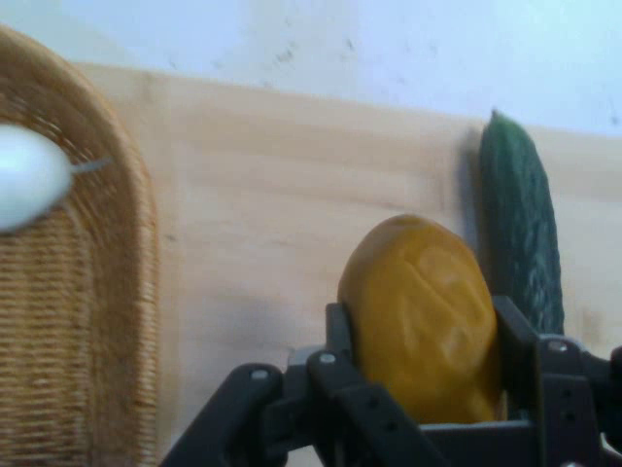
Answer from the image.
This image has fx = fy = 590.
Can the camera see the orange mango right now?
yes
